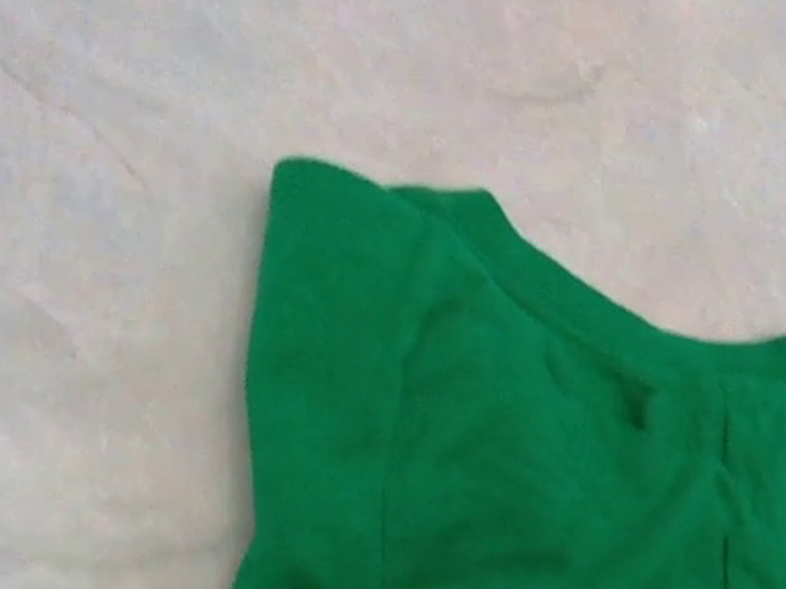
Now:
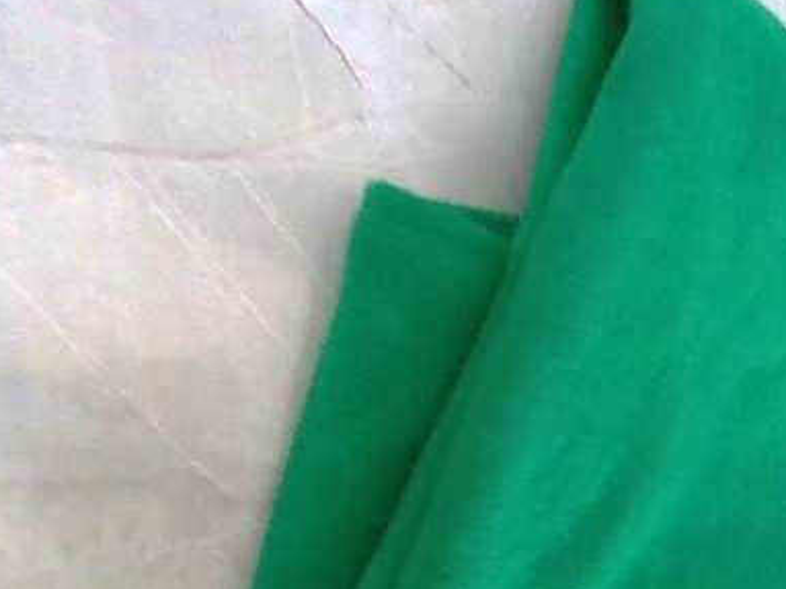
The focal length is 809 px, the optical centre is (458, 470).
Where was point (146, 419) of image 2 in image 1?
out of view
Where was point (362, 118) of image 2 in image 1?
[75, 354]
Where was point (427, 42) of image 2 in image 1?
[107, 310]
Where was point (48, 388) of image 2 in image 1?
out of view
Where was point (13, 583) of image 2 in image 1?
out of view
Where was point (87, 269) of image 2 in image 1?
out of view
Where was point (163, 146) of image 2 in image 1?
out of view
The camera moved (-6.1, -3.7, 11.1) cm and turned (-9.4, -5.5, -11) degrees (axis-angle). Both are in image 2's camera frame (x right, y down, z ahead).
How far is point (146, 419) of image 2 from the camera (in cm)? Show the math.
Match in image 1: out of view, so can't triangulate
Depth by eye: about 10.8 cm
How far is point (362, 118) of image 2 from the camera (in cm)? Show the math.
Match in image 1: (75, 354)
Lens distortion: small
Without the rotation = (75, 354) rotated by (9.4, 5.5, 11) degrees = (193, 157)
Disparity in x = 193 - 362 = -169 px
Pixels from centre = 193 - 458 = -265 px
Depth = (focal length * move right - pixels from centre * move ahead) / disparity = (809 * (-6.1) - (-265) * 11.1) / (-169) = (-4934.9 - (-2941.5)) / (-169) = -1993.4 / (-169) = 11.8 cm
